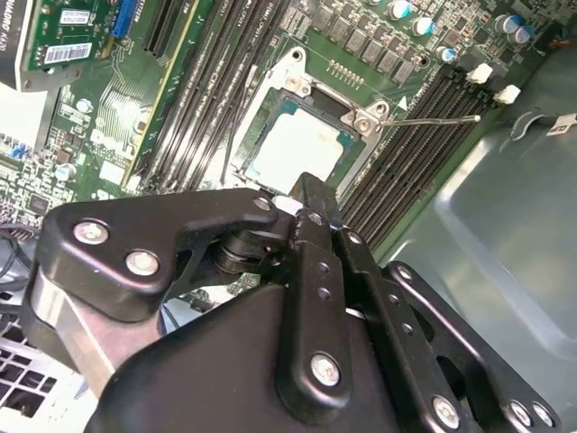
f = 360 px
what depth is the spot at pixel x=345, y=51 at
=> Roughly 19.3 cm.
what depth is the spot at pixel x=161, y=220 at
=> Roughly 8.3 cm.
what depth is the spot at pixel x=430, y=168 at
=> Roughly 22.2 cm.
